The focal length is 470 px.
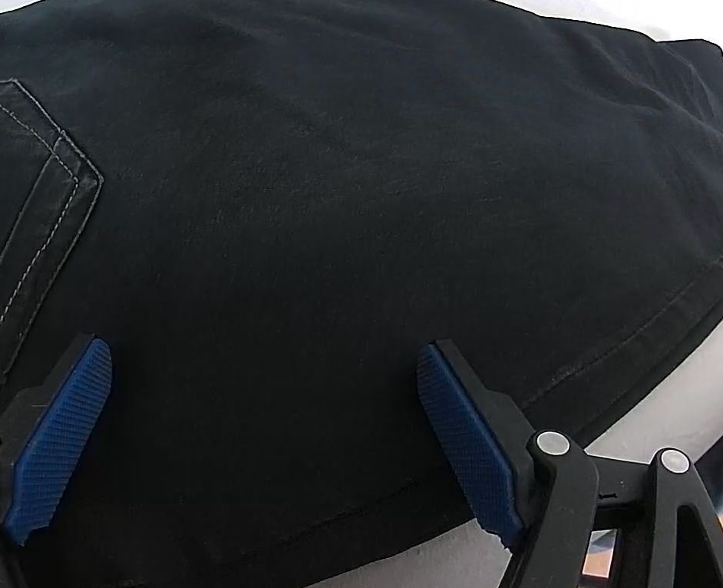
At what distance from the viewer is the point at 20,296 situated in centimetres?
12.0

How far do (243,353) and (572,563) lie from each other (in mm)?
103

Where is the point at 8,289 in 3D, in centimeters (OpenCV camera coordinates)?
(-10.7, 0.2, 12.0)

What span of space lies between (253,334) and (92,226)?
6.4 centimetres

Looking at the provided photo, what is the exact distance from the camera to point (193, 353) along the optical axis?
0.427ft

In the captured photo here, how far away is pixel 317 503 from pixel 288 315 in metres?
0.056

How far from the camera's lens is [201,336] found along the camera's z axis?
133mm

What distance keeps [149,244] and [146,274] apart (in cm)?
1.0

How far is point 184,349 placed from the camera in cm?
13.0

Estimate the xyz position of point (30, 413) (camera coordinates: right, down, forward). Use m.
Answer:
(-0.064, 0.026, 0.078)

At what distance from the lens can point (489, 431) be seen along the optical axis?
3.64 inches

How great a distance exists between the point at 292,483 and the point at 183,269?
71mm

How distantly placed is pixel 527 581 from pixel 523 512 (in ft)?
0.063

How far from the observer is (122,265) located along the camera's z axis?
0.443ft

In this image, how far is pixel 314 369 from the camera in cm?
13.7

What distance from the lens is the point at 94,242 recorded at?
0.444 ft

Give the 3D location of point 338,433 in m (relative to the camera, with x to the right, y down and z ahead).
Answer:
(-0.005, 0.039, 0.131)

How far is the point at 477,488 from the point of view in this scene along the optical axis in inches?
3.55
